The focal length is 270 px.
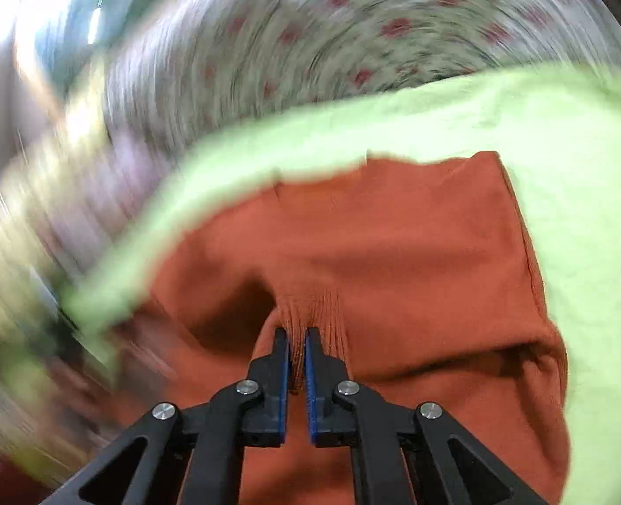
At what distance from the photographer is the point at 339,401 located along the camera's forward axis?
72mm

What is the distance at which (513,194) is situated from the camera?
17.8 cm

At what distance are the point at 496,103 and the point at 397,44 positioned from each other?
0.562ft

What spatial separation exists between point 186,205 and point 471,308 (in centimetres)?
45.2

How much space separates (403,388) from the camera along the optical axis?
0.13 meters

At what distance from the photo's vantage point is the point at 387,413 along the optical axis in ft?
0.21

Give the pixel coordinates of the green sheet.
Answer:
(581,195)

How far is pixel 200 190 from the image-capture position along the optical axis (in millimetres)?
448

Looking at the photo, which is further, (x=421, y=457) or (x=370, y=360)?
(x=370, y=360)

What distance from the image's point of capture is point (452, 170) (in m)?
0.23

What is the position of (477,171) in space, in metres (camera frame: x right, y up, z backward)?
(0.151, 0.075, -0.204)

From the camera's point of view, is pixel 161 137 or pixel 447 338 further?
pixel 161 137

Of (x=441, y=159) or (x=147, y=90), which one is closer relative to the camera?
(x=441, y=159)

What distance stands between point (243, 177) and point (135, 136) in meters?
0.41

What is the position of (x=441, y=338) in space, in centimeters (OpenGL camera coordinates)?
(7.3, -4.6, -13.3)

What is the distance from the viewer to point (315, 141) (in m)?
0.38

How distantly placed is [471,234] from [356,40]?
0.35 meters

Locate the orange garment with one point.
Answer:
(385, 239)

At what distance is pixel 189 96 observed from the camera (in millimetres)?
462
